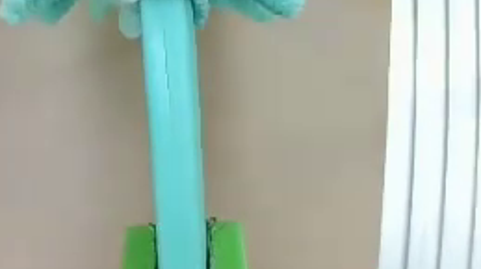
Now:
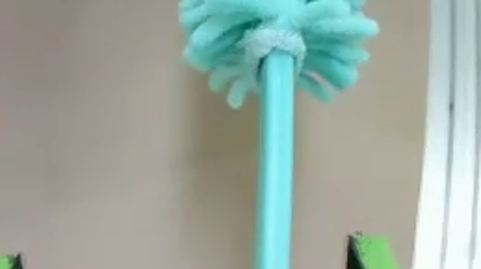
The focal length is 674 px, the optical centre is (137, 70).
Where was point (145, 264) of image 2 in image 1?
[64, 194]
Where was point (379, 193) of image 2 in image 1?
[342, 77]
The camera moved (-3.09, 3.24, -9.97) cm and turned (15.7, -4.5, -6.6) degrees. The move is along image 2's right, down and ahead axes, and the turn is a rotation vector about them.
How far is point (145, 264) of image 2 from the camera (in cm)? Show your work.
Match in image 1: (64, 194)
Lens distortion: too large to triangulate
Depth: about 43.7 cm
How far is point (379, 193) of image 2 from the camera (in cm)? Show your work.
Match in image 1: (342, 77)
Lens distortion: too large to triangulate
Depth: about 45.1 cm
